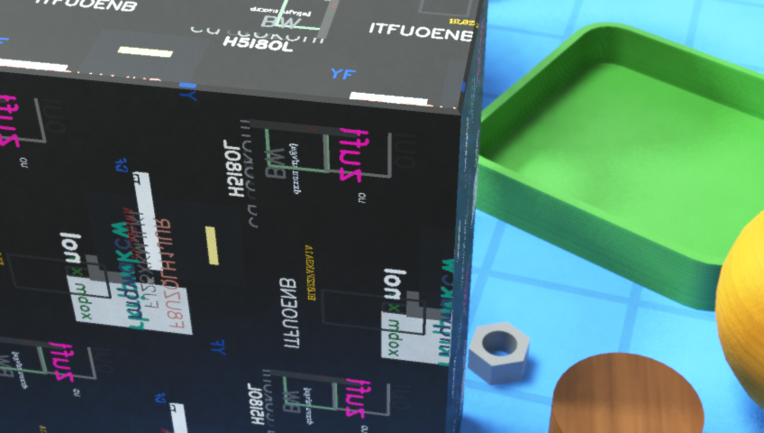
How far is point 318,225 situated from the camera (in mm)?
251

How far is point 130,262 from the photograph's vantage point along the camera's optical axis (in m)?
0.266

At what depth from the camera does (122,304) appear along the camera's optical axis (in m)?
0.275

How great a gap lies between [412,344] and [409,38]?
65mm

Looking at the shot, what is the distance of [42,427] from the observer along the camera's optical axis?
1.007ft

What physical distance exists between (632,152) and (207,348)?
0.710 ft

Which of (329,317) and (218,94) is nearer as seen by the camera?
(218,94)

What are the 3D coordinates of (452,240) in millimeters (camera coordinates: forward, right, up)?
(248, 14, -5)

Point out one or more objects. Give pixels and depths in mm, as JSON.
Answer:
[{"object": "tray", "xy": [630, 157], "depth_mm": 447}]

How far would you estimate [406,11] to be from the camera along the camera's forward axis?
253mm

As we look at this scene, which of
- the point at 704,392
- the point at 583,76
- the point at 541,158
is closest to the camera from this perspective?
the point at 704,392

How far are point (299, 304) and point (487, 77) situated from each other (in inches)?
9.50

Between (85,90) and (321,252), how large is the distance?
55 mm

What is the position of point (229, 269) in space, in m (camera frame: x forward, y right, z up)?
(0.263, -0.031, -0.011)

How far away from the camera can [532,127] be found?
46.0cm

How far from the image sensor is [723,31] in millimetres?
514

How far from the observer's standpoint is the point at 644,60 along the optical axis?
48.1cm
